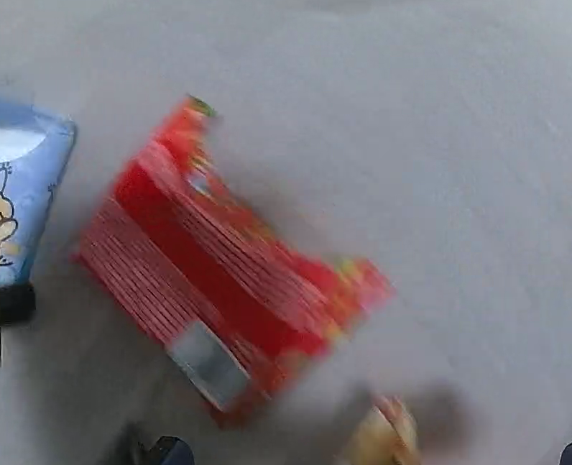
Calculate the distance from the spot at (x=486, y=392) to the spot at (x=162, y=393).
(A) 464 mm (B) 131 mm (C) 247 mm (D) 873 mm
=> B
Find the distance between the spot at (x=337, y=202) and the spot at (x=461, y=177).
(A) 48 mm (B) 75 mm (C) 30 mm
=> A
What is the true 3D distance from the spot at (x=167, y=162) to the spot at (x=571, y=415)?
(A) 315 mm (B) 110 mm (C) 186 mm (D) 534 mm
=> C
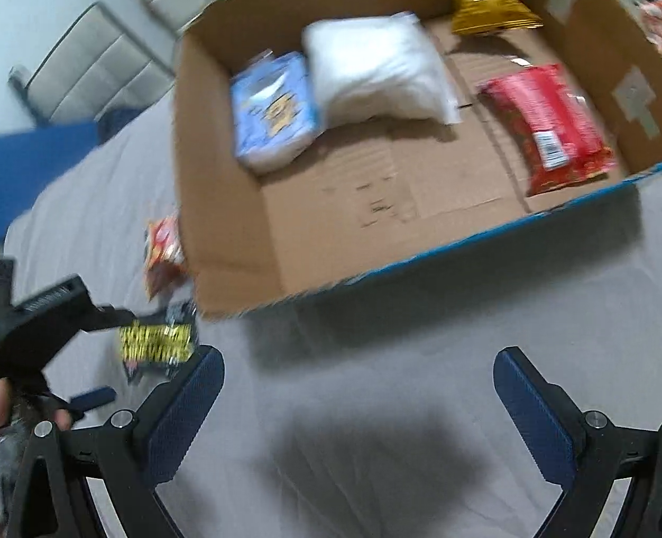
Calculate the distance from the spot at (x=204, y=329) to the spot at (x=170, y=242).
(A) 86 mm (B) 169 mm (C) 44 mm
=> A
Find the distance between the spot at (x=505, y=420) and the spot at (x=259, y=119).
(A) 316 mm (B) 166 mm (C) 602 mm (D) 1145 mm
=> A
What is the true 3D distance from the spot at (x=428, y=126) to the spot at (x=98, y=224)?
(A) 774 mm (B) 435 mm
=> B
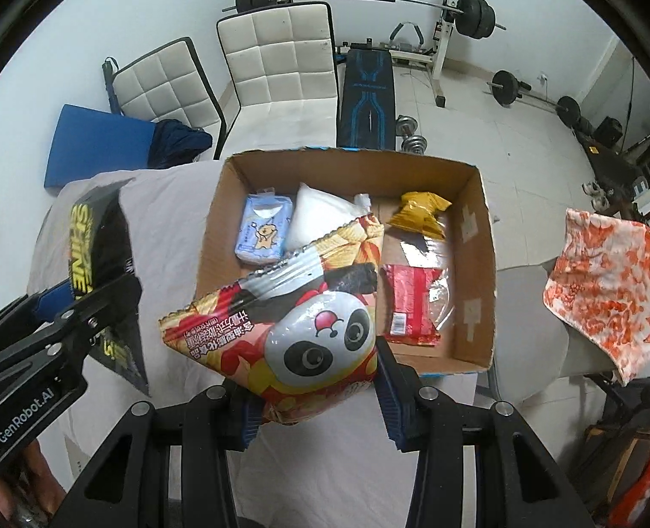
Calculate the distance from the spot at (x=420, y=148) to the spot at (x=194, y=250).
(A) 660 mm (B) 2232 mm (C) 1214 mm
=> C
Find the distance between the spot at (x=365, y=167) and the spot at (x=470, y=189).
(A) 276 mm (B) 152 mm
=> B
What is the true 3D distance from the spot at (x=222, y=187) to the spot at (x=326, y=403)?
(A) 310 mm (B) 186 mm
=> A
